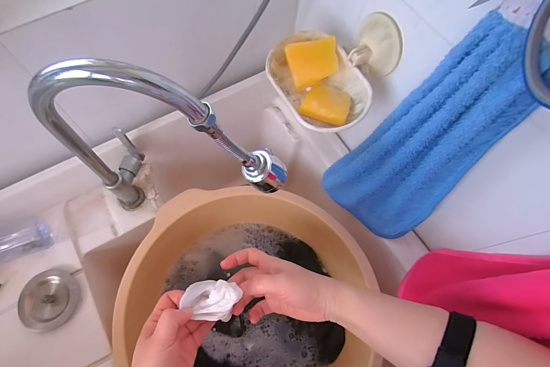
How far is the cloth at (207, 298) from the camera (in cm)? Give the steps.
Opposite edges: (180, 298), (240, 298)
Actual size ≈ 6.9 cm
Apparent size = 240 − 180 = 60 px
Focal length ≈ 280 px
Distance = focal length × actual size / apparent size = 280 × 6.9 / 60 = 32.2 cm
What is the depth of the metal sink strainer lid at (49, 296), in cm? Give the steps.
Opposite edges: (49, 269), (49, 331)
Actual size ≈ 9.1 cm
Apparent size = 331 − 269 = 62 px
Distance = focal length × actual size / apparent size = 280 × 9.1 / 62 = 41.1 cm
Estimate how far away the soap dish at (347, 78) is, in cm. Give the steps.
Opposite edges: (266, 60), (399, 60)
Actual size ≈ 15.4 cm
Apparent size = 399 − 266 = 133 px
Distance = focal length × actual size / apparent size = 280 × 15.4 / 133 = 32.4 cm
